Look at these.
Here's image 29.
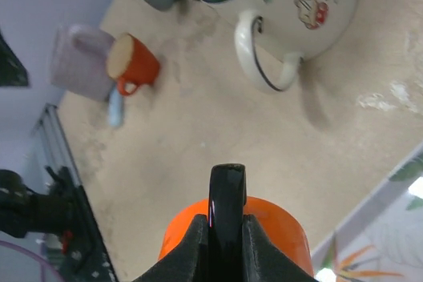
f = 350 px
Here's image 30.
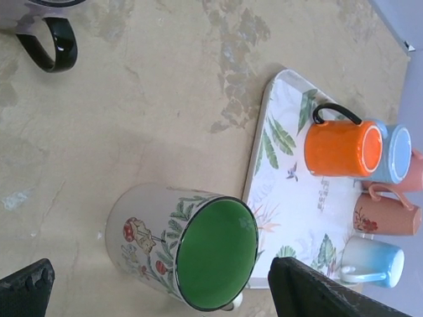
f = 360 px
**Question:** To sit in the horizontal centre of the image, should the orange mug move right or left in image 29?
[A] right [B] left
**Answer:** A

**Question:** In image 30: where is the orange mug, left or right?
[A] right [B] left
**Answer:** A

